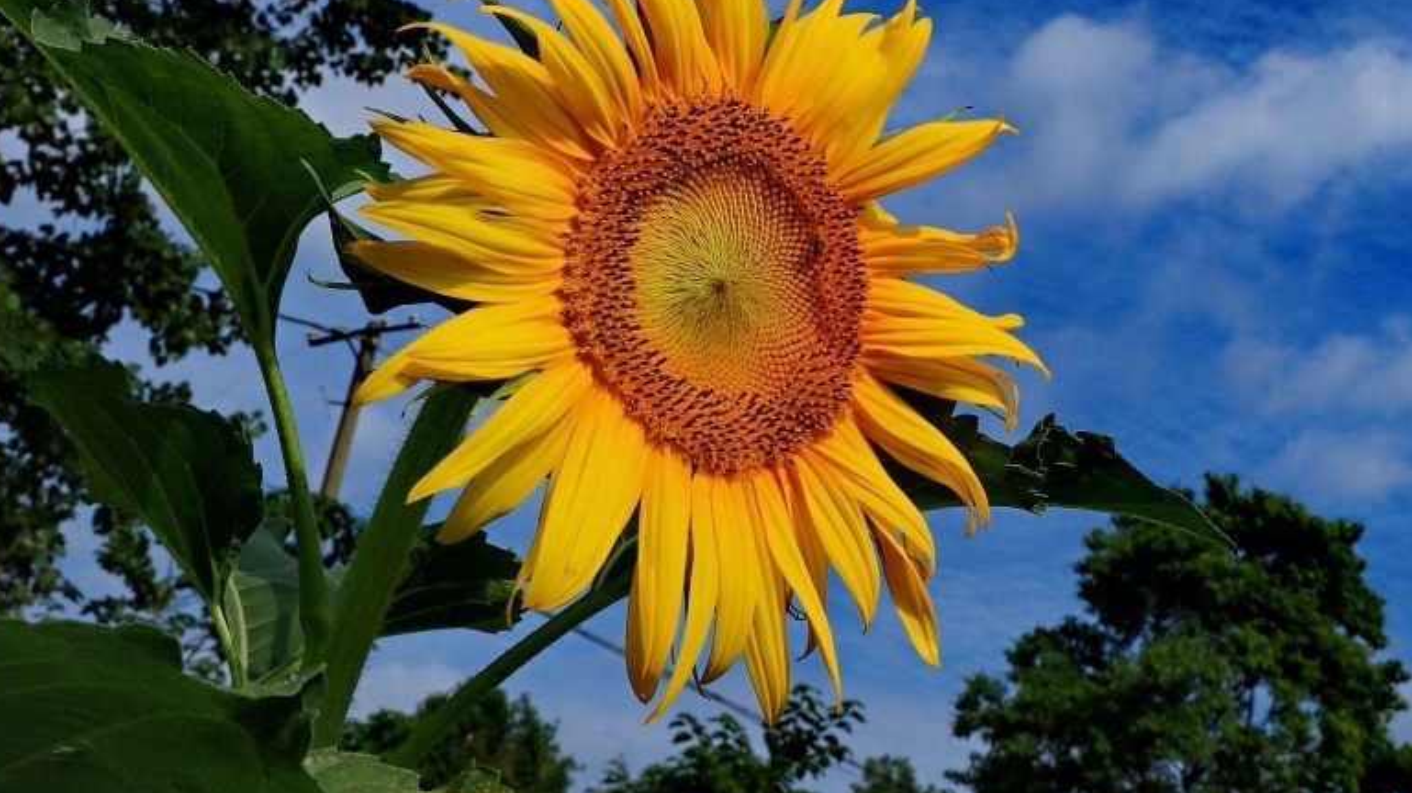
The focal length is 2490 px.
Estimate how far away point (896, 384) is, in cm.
79.5
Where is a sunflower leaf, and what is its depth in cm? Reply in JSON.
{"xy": [1056, 476], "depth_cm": 78.7}
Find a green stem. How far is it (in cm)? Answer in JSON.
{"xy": [382, 555], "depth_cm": 73.8}
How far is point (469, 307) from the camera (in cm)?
74.0
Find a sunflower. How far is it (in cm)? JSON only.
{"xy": [698, 296], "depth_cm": 78.0}
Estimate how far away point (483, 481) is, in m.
0.719
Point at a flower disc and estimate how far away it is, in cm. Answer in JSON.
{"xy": [717, 283], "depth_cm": 78.4}
